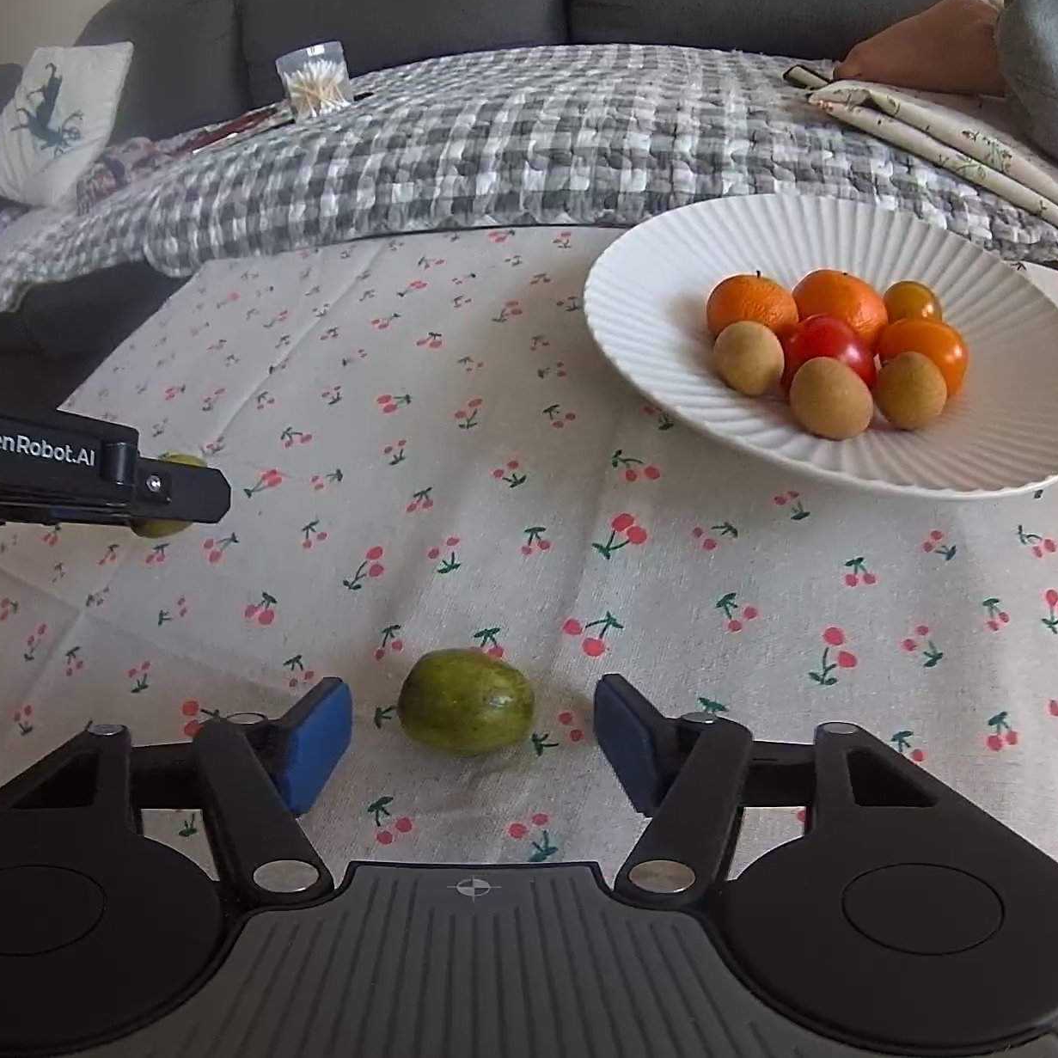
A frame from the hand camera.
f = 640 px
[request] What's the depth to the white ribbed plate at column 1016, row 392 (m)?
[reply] 0.176 meters
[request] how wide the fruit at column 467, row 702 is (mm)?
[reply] 34 millimeters
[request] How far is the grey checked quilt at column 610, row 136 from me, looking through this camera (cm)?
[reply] 34.3 centimeters
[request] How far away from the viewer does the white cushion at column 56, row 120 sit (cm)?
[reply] 87.4 centimeters
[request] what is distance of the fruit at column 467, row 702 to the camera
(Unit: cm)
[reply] 15.2 centimeters
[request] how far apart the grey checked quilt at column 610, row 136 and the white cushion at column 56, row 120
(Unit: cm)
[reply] 121.4 centimeters
